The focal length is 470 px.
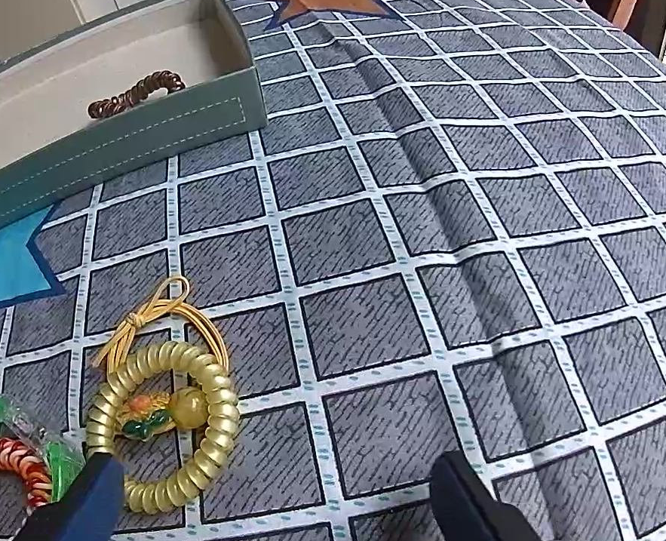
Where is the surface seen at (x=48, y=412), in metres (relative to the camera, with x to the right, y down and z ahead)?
(-0.106, 0.051, 0.144)

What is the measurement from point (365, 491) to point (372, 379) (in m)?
0.036

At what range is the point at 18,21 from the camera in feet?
2.637

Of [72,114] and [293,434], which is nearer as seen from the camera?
[293,434]

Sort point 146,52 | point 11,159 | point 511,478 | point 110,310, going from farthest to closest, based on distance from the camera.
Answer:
point 146,52 → point 11,159 → point 110,310 → point 511,478

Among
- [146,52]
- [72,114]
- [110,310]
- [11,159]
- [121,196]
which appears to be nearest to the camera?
[110,310]

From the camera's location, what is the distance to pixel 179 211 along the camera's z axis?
0.650ft

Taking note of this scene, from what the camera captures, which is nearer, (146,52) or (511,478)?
(511,478)

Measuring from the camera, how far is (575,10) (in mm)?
330

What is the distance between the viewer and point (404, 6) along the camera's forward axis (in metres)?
0.334

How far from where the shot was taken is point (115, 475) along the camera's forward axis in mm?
93

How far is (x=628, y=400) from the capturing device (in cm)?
13.1

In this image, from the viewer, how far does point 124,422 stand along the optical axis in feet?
0.434

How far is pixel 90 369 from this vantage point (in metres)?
0.154

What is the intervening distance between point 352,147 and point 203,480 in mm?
158

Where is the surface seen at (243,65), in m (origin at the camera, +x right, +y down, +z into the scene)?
(-0.047, -0.120, 0.247)

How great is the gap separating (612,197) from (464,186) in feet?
0.244

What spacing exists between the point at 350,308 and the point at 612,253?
113 mm

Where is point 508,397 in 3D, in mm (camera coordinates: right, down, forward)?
(57, 38, 137)

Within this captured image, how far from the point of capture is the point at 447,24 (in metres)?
0.300

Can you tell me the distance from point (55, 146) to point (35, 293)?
0.074 metres

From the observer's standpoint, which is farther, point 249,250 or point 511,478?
point 249,250

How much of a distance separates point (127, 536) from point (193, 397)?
0.050 meters
